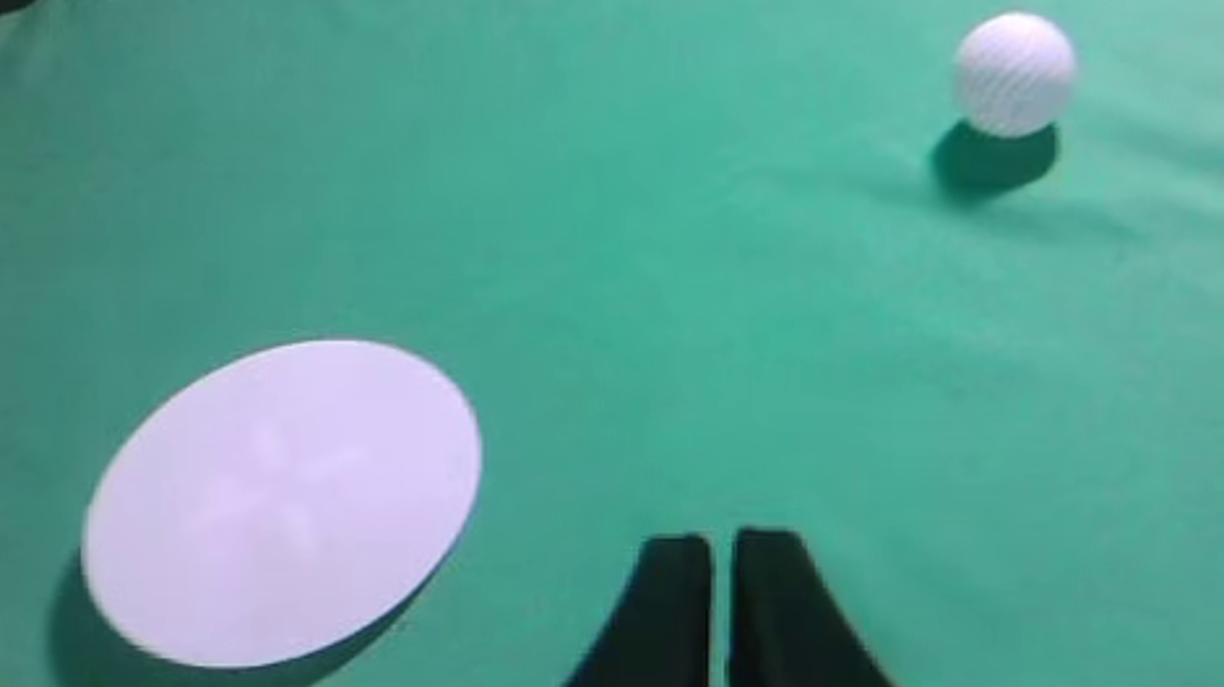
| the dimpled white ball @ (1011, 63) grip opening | 38 mm |
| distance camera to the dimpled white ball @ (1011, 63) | 410 mm |
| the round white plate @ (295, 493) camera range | 394 mm |
